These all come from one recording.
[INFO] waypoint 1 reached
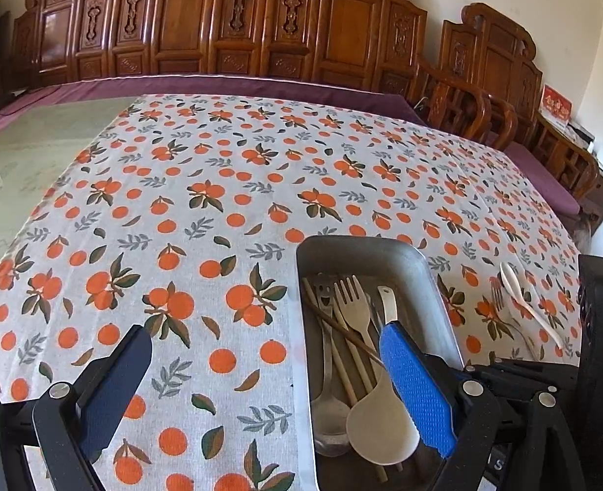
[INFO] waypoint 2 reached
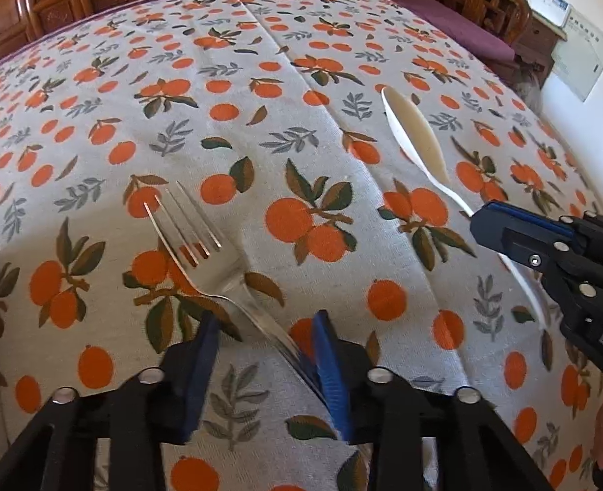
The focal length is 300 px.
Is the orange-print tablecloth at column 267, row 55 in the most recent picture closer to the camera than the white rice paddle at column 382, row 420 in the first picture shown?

No.

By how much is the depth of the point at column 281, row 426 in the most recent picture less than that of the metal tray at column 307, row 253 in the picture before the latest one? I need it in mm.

150 millimeters.

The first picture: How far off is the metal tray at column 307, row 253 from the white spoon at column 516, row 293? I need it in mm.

Approx. 293 millimeters.

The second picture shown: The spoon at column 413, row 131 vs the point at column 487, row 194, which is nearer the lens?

The spoon at column 413, row 131.

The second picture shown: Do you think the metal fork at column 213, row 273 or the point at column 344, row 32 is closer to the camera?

The metal fork at column 213, row 273.

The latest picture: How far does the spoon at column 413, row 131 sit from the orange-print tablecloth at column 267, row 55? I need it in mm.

Approx. 177 millimeters.

